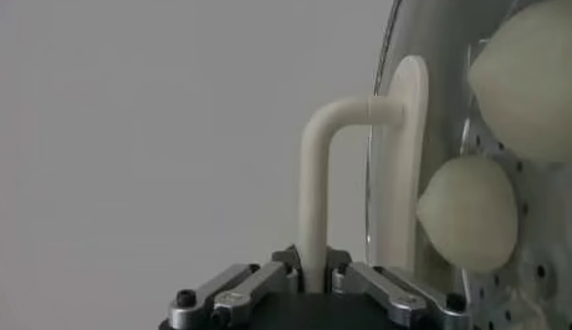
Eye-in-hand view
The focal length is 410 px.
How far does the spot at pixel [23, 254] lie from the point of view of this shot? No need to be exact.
481 millimetres from the camera.
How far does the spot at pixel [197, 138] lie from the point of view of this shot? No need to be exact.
475 millimetres from the camera.
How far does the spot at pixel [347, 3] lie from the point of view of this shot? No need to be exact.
449 millimetres from the camera.
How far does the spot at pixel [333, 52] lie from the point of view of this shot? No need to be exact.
459 millimetres from the camera.
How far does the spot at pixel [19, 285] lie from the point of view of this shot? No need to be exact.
487 millimetres from the camera.
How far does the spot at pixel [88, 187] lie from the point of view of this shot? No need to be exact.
471 millimetres from the camera.
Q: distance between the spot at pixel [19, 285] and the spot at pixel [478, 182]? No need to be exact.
My estimate is 512 millimetres.
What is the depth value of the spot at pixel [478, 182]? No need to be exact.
Approximately 238 millimetres.
